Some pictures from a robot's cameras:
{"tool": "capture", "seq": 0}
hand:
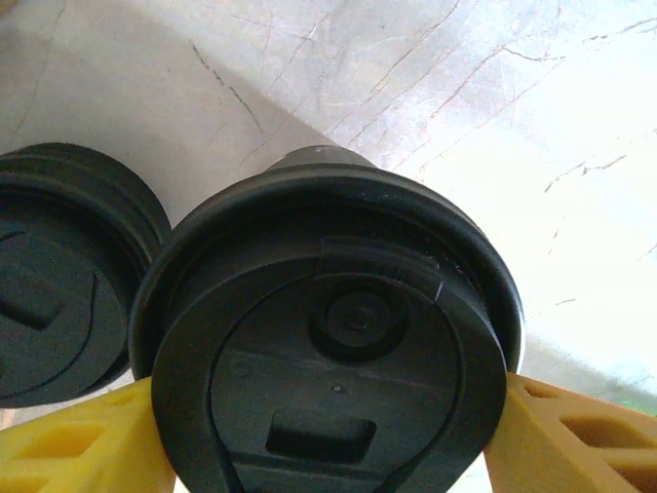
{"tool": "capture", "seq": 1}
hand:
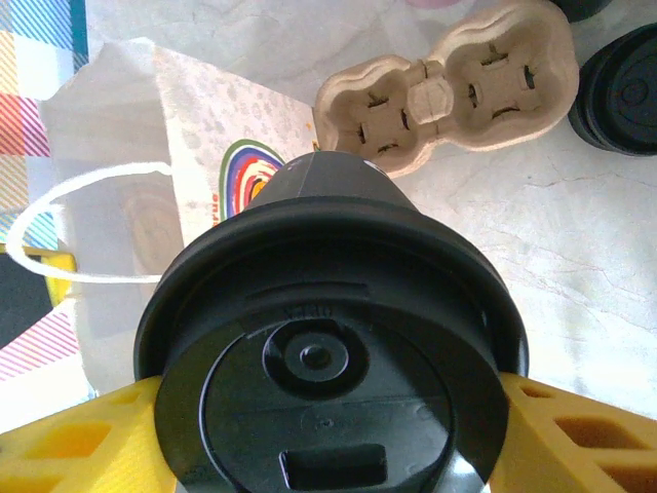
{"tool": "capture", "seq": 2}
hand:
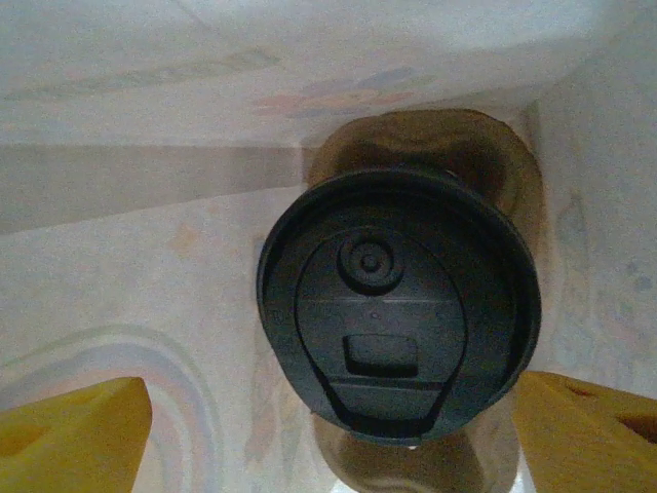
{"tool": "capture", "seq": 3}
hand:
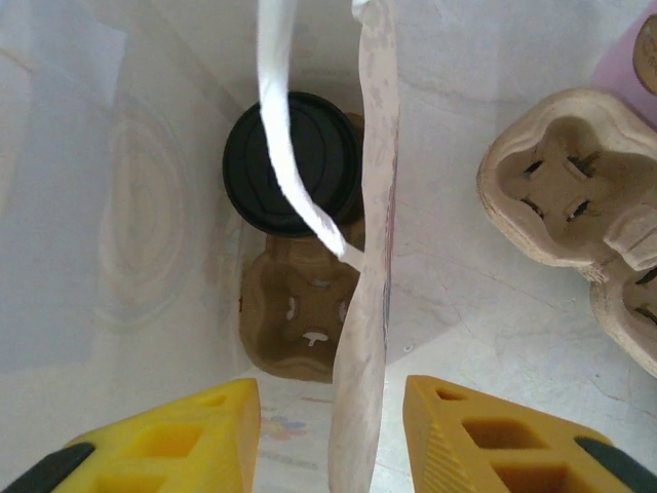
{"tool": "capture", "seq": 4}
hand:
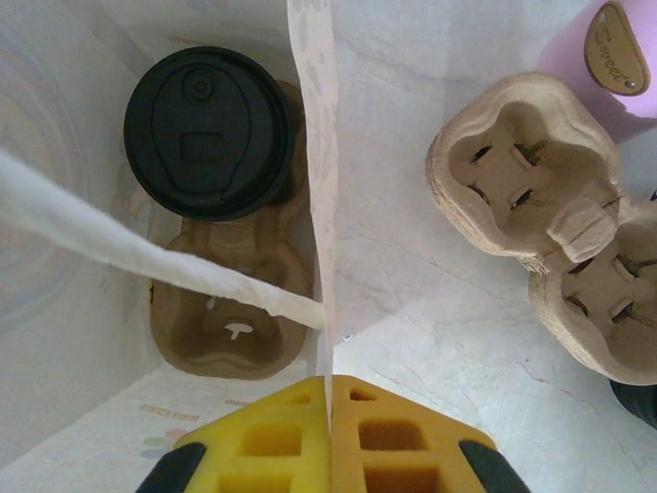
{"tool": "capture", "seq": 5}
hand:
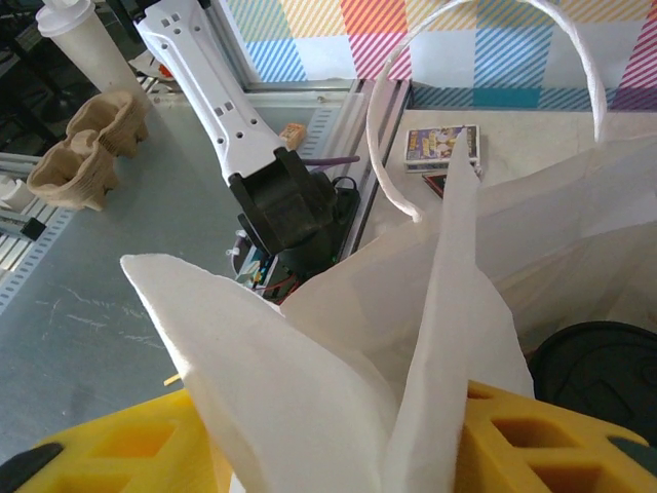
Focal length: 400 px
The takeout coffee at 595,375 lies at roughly 215 mm from the camera.
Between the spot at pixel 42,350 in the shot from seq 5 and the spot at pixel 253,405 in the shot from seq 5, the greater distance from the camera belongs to the spot at pixel 42,350 in the shot from seq 5.
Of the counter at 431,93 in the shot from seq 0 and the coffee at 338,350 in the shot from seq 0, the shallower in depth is the coffee.
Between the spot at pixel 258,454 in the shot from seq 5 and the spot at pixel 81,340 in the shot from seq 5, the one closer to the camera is the spot at pixel 258,454 in the shot from seq 5.
